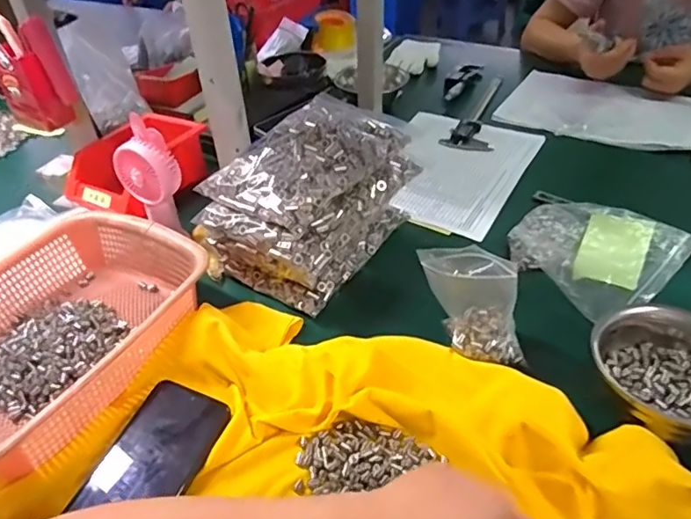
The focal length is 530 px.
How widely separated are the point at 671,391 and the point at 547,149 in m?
0.480

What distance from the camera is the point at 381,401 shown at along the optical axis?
1.497 ft

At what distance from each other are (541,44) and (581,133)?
1.214ft

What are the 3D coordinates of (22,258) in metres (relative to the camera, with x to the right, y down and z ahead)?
(-0.356, -0.002, 0.563)

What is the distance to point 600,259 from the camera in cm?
60.9

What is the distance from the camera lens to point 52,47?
0.635 metres

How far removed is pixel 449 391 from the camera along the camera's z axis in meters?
0.494

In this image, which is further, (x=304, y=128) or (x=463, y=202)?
(x=463, y=202)

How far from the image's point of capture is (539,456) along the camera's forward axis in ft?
1.368

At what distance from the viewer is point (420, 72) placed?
3.513 ft

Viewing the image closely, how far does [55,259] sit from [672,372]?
64.0 cm

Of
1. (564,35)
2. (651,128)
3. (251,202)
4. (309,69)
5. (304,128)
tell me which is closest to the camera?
(251,202)

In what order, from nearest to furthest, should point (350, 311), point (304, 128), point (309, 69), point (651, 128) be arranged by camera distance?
1. point (304, 128)
2. point (350, 311)
3. point (651, 128)
4. point (309, 69)

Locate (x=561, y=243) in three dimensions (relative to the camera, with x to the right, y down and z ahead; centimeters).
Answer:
(25.4, -1.9, 64.4)

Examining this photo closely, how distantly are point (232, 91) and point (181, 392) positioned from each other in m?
0.312

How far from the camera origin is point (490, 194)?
75.4 cm

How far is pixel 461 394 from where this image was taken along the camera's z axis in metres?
0.491

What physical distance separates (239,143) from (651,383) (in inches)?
18.39

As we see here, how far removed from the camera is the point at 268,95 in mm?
1009

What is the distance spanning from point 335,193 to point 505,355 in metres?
0.231

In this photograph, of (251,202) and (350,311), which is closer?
(251,202)

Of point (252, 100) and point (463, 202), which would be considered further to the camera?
point (252, 100)

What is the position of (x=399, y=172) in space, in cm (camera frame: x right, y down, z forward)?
(6.1, -9.9, 61.5)
